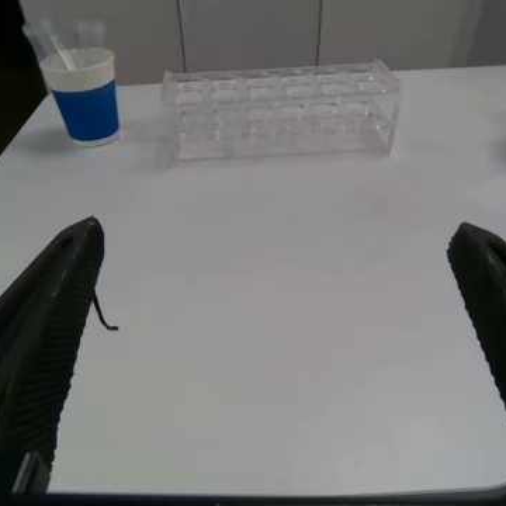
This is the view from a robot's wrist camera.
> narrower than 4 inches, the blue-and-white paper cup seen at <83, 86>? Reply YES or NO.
YES
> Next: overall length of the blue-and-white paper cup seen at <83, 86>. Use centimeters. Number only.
10.4
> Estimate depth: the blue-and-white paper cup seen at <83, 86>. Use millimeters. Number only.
474
